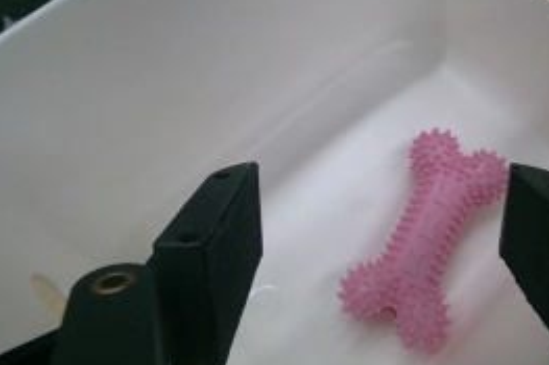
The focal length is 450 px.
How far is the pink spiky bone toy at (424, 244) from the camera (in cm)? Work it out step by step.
Physical span: about 9.2 cm
Endpoints: (393, 310), (467, 155)
Span in the image = sqrt((467 - 393)^2 + (310 - 155)^2) = 172 px
Distance = focal length * physical span / span in the image = 450 * 9.2 / 172 = 24.1 cm
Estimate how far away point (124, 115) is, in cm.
19.7
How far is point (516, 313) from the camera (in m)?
0.249
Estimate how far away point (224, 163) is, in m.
0.272
